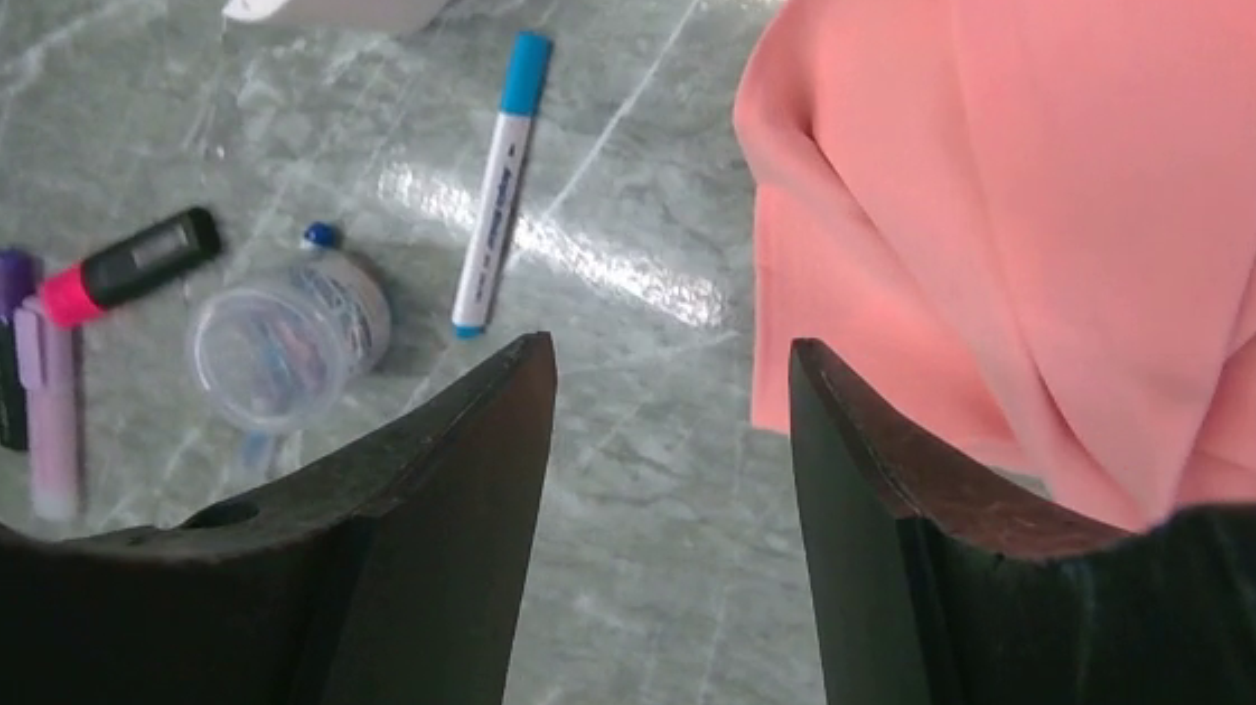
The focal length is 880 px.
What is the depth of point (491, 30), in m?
0.34
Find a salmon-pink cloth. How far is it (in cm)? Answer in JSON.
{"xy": [1066, 128], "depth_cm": 22.8}
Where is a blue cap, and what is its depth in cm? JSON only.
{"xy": [533, 48], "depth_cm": 32.3}
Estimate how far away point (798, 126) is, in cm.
28.4
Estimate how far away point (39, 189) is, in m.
0.43
